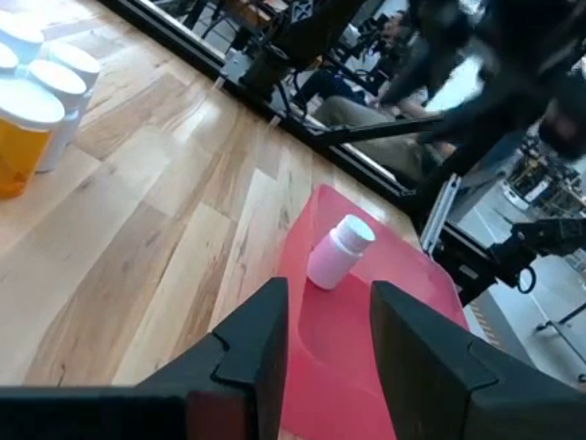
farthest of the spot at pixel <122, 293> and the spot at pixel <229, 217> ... The spot at pixel <229, 217>.
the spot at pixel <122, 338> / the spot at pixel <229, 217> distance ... 0.196 m.
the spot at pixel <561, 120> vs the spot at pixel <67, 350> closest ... The spot at pixel <67, 350>.
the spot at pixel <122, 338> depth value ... 0.264 m.
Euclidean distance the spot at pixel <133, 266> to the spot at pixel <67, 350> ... 0.085 m.
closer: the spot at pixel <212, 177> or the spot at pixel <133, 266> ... The spot at pixel <133, 266>.
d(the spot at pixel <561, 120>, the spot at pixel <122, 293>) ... 0.312 m.
